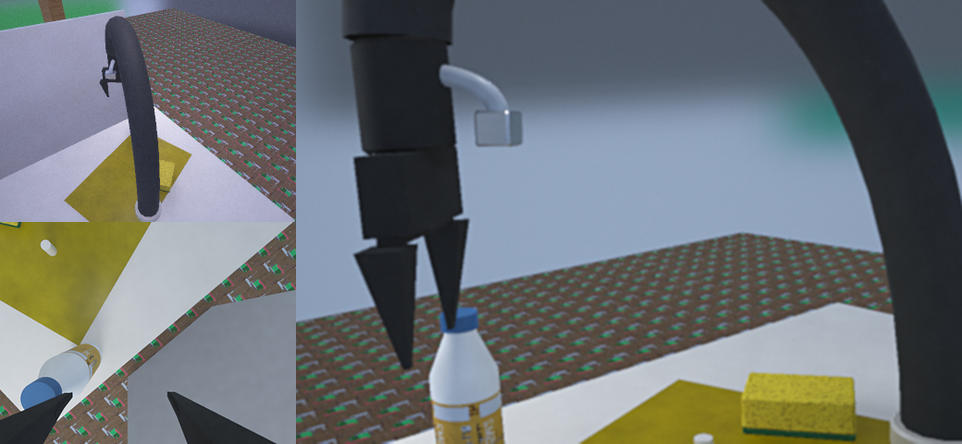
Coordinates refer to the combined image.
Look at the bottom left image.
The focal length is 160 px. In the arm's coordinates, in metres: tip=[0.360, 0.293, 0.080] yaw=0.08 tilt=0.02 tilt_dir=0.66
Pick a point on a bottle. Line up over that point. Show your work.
Bottle: pixel (63, 374)
Going straight down, the gripper lands at: (124, 356)
Gap right in the picture ≈ -0.057 m
Gap up in the picture ≈ 0.012 m (measured in the arm's xy plane; from this camera angle, the point appears below the landing spot)
Picture right, in the arm's axes = (cos(yaw), sin(yaw)) = (cos(0.08), sin(0.08)) = (0.997, 0.080)
Picture up, in the arm's axes = (-sin(yaw), cos(yaw)) = (-0.080, 0.997)
Move = gap right × picture right + gap up × picture up = -0.057 × (0.997, 0.080) + 0.012 × (-0.080, 0.997) = (-0.058, 0.007) m
New position = tip + move = (0.360, 0.293) + (-0.058, 0.007) = (0.302, 0.300) m
Length of the move = √((-0.058)² + 0.007²) = 0.058 m
Lined up before the move (within 0.02 m)? 0.058 ≥ 0.02, so no
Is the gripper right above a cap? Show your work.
Cap: pixel (48, 248)
Going straight down, the gripper lands at: (124, 356)
Gap right in the picture ≈ -0.121 m
Gap up in the picture ≈ 0.188 m
Picture right, in the arm's axes = (cos(yaw), sin(yaw)) = (cos(0.08), sin(0.08)) = (0.997, 0.080)
Picture up, in the arm's axes = (-sin(yaw), cos(yaw)) = (-0.080, 0.997)
Move = gap right × picture right + gap up × picture up = -0.121 × (0.997, 0.080) + 0.188 × (-0.080, 0.997) = (-0.136, 0.178) m
New position = tip + move = (0.360, 0.293) + (-0.136, 0.178) = (0.224, 0.471) m
Length of the move = √((-0.136)² + 0.178²) = 0.224 m
Lined up (within 0.02 m)? 0.224 ≥ 0.02, so no
